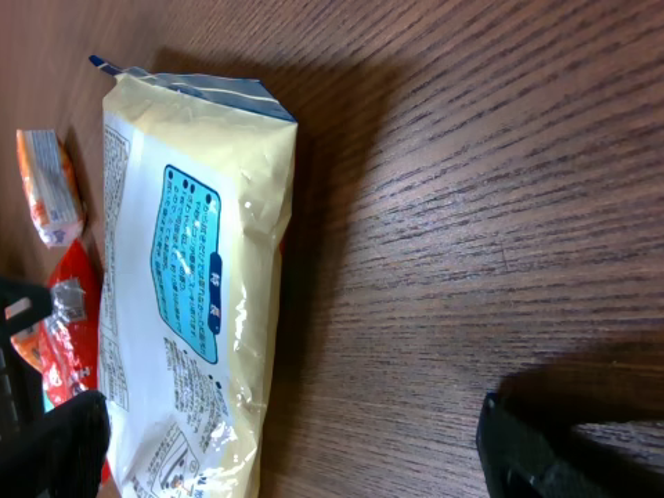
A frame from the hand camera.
Am I right that the point at (172, 340) is closer to the camera than the point at (643, 455), or not? Yes or no? -> No
What's the distance to the point at (96, 314) from the camera position? Roughly is fine. -> 0.29 meters
Give the depth of the point at (284, 24) relative to the camera. Roughly is fine. -> 0.13 meters
In the actual world, the point at (96, 314) is how far from the point at (40, 141)? Roughly is fine. -> 0.13 meters
If I'm looking through this camera, how far away is the point at (6, 305)? Roughly is fine. -> 0.24 meters
What's nearer the camera in this picture, the point at (363, 168) or the point at (40, 141)? -> The point at (363, 168)
